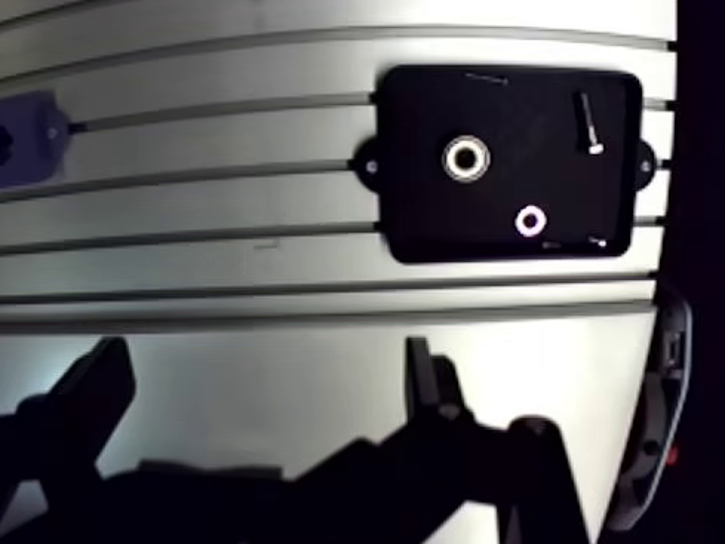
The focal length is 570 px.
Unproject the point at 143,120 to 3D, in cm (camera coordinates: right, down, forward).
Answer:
(-17.3, -12.0, 41.6)

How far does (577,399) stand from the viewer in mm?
492

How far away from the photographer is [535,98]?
40.3cm

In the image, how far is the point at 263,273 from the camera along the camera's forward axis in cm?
45.9

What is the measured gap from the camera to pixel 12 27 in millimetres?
380

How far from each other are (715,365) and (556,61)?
5.280 ft

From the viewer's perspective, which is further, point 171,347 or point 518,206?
point 171,347

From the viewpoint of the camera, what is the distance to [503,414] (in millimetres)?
500

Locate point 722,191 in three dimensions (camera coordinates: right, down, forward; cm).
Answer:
(101.2, -23.1, 135.6)

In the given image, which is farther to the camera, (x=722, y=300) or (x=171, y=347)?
(x=722, y=300)

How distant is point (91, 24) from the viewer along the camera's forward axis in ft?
1.247

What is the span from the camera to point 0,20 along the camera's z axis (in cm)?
37.3

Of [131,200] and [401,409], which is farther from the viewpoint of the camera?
[401,409]

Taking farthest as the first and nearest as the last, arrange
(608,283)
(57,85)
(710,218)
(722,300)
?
(722,300) → (710,218) → (608,283) → (57,85)

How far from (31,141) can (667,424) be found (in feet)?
2.055

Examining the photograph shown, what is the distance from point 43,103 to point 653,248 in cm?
53.0

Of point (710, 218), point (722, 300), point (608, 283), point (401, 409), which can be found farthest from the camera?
point (722, 300)

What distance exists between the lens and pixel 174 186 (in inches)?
16.96

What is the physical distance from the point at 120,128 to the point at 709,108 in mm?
1451

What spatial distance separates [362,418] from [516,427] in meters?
0.397

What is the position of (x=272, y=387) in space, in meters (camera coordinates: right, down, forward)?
(-0.079, 0.101, 0.489)

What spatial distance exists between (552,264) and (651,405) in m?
0.189

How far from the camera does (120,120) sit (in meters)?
0.415
